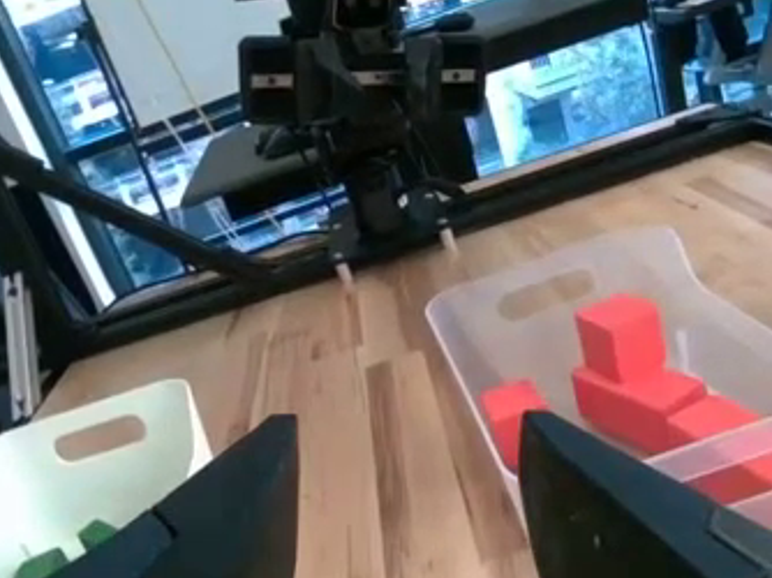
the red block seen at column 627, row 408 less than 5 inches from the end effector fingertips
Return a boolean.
false

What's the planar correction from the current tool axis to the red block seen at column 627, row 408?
4.9 inches right, 4.4 inches down

